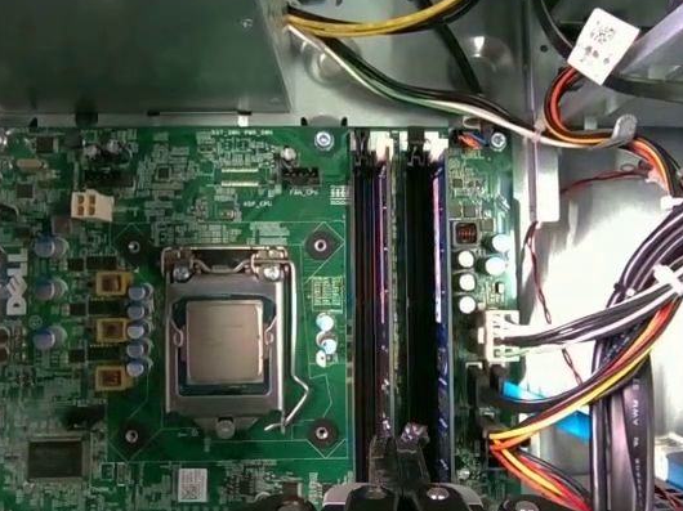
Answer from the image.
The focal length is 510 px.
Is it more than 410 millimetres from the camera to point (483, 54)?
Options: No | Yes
No
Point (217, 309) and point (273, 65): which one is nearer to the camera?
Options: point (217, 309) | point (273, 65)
point (273, 65)
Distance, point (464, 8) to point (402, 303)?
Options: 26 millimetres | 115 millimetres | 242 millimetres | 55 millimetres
115 millimetres
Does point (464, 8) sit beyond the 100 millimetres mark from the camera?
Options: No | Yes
Yes
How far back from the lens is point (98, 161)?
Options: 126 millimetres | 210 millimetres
210 millimetres
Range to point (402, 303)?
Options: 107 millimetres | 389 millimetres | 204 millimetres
204 millimetres
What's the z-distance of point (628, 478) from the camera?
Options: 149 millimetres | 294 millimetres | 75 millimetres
149 millimetres
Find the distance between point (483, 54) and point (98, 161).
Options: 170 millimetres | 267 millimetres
170 millimetres
